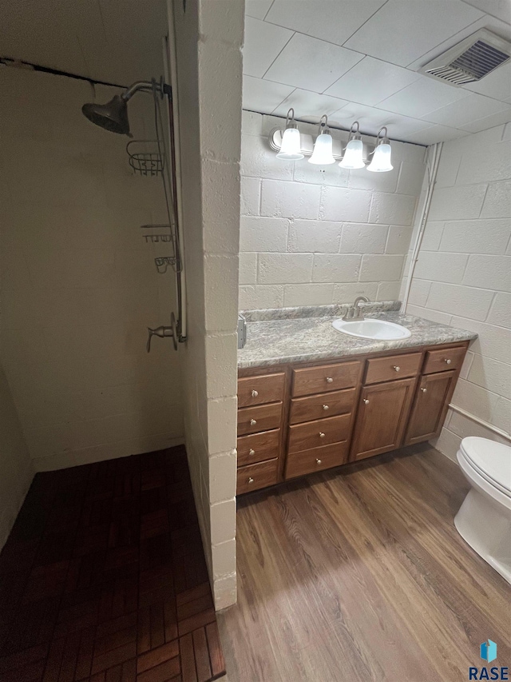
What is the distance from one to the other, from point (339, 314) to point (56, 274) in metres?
1.75

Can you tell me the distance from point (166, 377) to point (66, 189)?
1112 millimetres

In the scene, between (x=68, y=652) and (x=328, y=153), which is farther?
(x=328, y=153)

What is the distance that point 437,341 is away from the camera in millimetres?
1646

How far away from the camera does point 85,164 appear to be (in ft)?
4.33

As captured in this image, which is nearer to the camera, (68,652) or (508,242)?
(68,652)

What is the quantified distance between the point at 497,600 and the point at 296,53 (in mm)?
2366

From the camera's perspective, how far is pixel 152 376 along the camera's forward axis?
175 cm

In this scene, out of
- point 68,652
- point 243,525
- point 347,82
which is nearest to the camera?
point 68,652

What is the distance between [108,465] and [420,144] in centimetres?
296

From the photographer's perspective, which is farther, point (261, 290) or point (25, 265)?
point (261, 290)

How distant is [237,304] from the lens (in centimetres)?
74

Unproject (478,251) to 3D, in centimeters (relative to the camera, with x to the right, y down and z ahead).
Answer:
(136, -55, 169)

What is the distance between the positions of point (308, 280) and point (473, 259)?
1.01m

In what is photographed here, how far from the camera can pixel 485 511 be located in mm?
1341

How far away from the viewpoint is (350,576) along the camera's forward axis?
4.10 ft

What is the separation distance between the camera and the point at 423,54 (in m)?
1.02

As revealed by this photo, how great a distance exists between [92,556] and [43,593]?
19 cm

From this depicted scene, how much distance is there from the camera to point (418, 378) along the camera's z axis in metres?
1.71

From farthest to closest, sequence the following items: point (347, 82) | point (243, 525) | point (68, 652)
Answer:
point (243, 525) → point (347, 82) → point (68, 652)

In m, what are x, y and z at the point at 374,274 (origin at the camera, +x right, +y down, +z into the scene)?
(0.88, -0.49, 2.05)

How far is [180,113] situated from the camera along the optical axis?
83cm

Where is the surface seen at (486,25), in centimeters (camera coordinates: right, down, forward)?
(75, -102, 90)
